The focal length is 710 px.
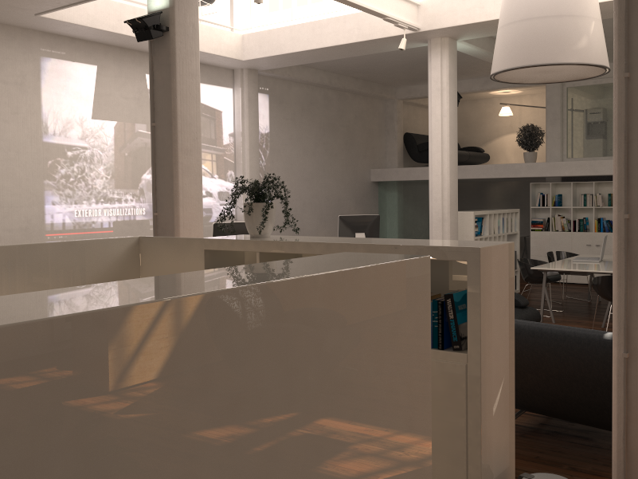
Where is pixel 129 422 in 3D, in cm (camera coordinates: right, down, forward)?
(-56, 54, 212)

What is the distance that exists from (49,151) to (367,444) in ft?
33.4

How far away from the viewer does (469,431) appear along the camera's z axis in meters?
4.23

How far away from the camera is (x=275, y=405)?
8.70 ft

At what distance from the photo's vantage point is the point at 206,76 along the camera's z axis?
14.7 m

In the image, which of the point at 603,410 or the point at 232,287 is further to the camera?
the point at 603,410

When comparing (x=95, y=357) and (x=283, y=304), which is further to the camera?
(x=283, y=304)

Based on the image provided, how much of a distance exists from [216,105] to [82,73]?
10.7 ft

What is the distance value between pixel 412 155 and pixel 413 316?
1761cm

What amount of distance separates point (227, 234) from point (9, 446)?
978 cm

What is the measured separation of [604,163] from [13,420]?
16.2 meters

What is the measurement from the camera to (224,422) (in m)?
2.44

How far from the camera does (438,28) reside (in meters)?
11.6

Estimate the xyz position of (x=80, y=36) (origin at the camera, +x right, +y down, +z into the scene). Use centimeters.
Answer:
(-405, -345, 1205)

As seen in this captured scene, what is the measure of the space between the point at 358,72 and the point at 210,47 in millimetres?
5264

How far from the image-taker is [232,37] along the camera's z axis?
14.0m

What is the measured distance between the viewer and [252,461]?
256 centimetres

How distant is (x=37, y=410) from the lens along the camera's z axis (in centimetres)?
187

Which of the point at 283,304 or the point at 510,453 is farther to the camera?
the point at 510,453

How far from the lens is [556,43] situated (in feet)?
25.3

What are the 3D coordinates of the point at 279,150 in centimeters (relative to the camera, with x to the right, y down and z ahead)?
(-92, -210, 1665)

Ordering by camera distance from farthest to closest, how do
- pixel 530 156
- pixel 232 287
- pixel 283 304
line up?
pixel 530 156 > pixel 283 304 > pixel 232 287

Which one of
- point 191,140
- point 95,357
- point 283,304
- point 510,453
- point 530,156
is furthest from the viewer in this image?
point 530,156
